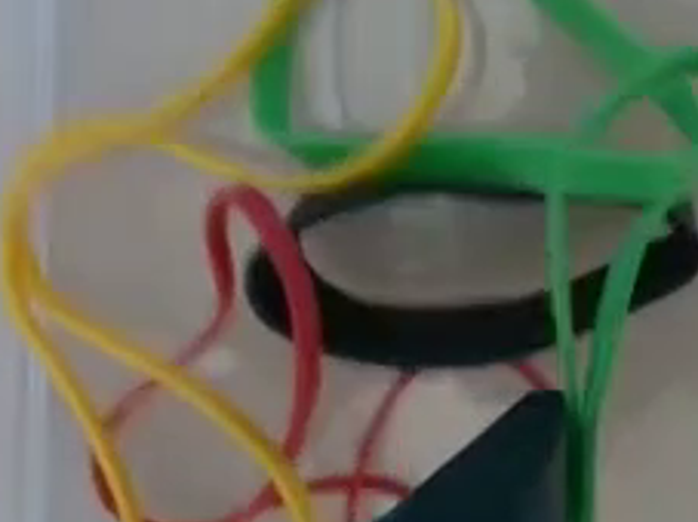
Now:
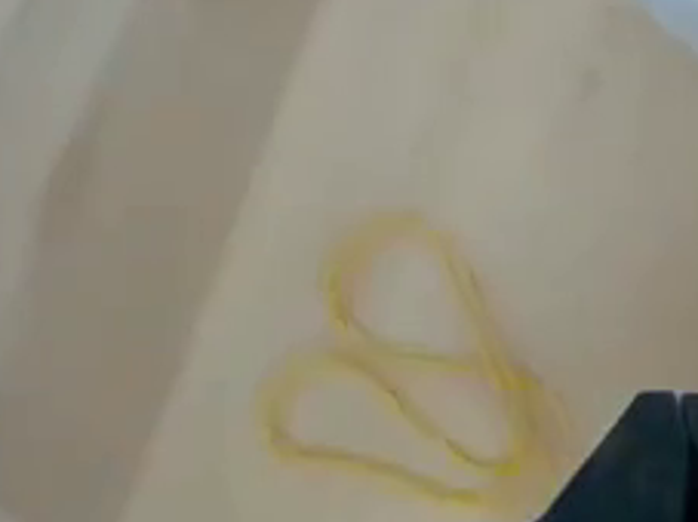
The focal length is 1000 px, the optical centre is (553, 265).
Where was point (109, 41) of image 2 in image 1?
out of view
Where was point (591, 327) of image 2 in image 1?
out of view
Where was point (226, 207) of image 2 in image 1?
out of view
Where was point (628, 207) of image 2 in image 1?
out of view
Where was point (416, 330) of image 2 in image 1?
out of view
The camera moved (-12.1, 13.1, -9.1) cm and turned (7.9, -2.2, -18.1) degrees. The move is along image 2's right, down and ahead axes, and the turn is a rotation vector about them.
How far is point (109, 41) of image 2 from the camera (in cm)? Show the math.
In image 1: out of view, so can't triangulate
Estimated depth ≈ 27.1 cm
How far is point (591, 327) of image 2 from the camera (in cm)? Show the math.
In image 1: out of view, so can't triangulate
Estimated depth ≈ 25.5 cm
